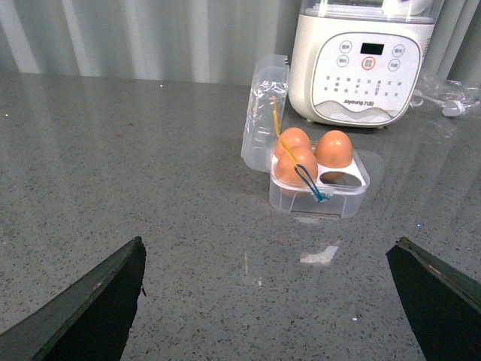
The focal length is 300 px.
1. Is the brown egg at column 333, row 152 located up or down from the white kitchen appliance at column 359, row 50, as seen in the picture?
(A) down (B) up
A
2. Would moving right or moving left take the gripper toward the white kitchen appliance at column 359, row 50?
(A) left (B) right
B
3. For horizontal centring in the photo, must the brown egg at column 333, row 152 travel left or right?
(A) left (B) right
A
